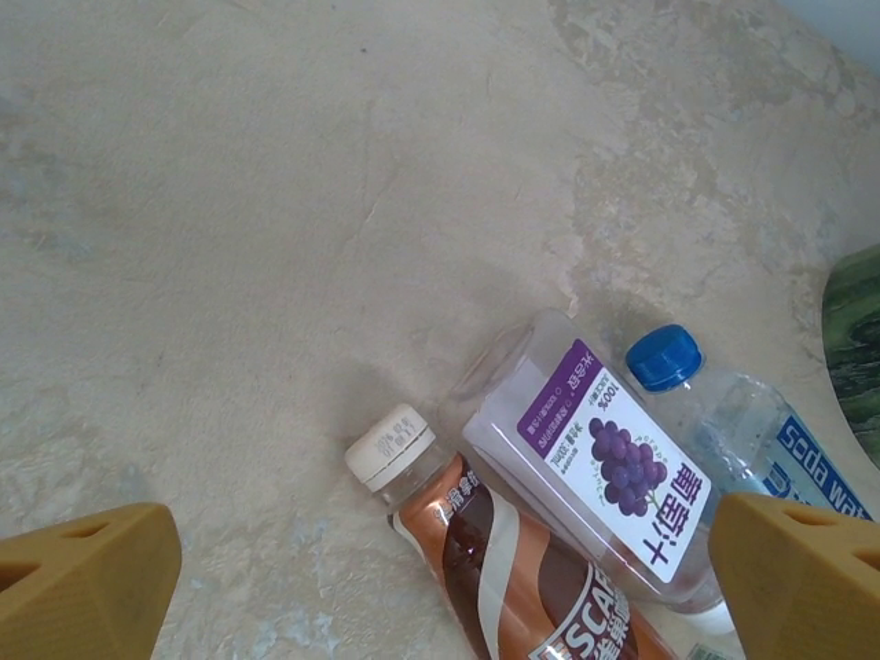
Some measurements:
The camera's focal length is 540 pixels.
Would nudging the camera leftward bring the blue-capped bottle near x=734, y=425 closer to the middle of the view?
Answer:
no
Suppose the blue-capped bottle near x=734, y=425 and the grape-juice bottle near x=539, y=406 switched positions. On which side of the grape-juice bottle near x=539, y=406 would the blue-capped bottle near x=734, y=425 then be, right or left?
Answer:
left
After turning the image a quarter turn counterclockwise, would the white cap near x=389, y=447 sit below or above the brown bottle near x=527, y=598?
Answer:
below
Turn the picture upside down. Is the white cap near x=389, y=447 now to the left or right of the brown bottle near x=527, y=598?
Answer:
right
